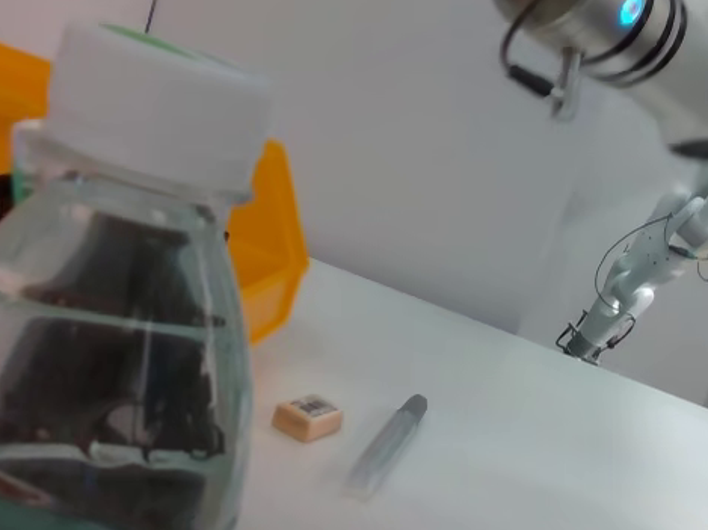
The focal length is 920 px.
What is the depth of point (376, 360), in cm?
60.2
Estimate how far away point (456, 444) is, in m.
0.51
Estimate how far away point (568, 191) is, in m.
0.80
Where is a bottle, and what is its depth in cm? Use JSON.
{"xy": [104, 379], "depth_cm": 13.2}
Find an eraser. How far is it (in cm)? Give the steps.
Location: (310, 417)
Opposite edges: (276, 428), (340, 409)
Apparent size = √((340 − 276)² + (428 − 409)²) = 67 px
True size ≈ 3.4 cm
Distance from the camera = focal length × true size ÷ apparent size = 920 × 3.4 ÷ 67 = 46.7 cm
